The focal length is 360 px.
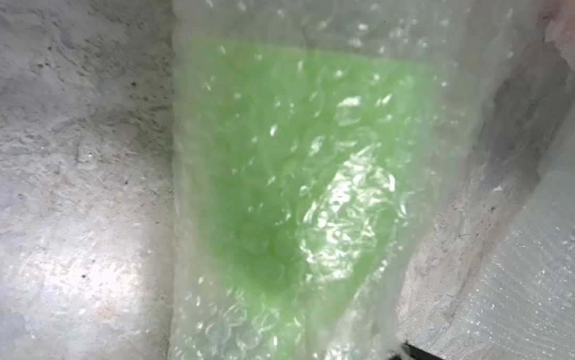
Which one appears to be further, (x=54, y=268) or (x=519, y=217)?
(x=519, y=217)

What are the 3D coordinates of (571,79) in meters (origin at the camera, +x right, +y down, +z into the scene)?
(0.226, -0.074, 0.289)

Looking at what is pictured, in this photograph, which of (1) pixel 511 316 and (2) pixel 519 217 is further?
(1) pixel 511 316

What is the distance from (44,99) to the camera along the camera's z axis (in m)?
0.126

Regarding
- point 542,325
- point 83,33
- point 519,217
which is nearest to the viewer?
point 83,33

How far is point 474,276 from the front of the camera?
30.9cm

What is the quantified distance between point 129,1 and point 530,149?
11.89 inches

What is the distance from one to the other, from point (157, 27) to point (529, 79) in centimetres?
25.7

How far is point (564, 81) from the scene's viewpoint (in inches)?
11.25

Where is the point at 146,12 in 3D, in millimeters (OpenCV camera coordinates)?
(-52, -57, 135)

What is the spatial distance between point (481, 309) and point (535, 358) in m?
0.200

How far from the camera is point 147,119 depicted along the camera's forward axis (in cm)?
14.5

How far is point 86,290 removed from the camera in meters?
0.150

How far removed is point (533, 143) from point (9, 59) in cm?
33.8

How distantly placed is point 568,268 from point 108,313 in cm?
47.1

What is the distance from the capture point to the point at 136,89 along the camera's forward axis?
5.51 inches

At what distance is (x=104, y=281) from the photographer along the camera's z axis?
0.501ft

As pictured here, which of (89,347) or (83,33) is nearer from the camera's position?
(83,33)

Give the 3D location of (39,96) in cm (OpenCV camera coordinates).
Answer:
(-8.6, -2.7, 12.5)

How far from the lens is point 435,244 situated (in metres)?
0.266

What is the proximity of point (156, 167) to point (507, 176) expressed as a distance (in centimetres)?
26.9

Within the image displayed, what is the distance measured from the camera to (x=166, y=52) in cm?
14.2

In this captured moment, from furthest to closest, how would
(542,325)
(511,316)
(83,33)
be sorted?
1. (542,325)
2. (511,316)
3. (83,33)
